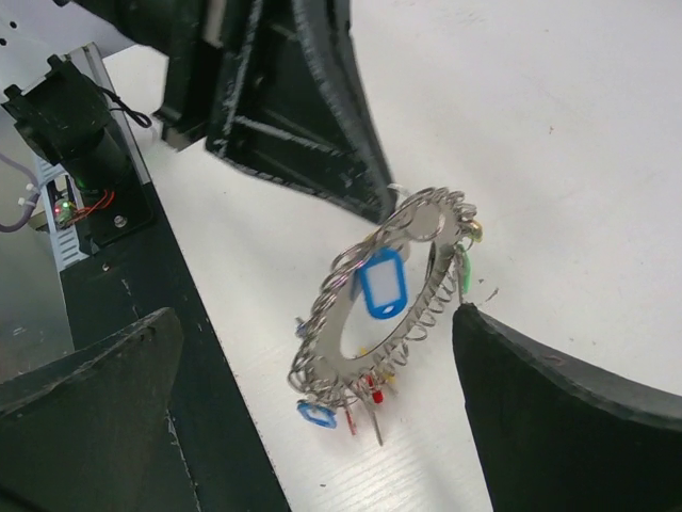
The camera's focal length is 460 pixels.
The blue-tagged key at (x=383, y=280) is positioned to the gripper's right.
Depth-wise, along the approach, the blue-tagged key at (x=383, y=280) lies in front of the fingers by 5 cm.
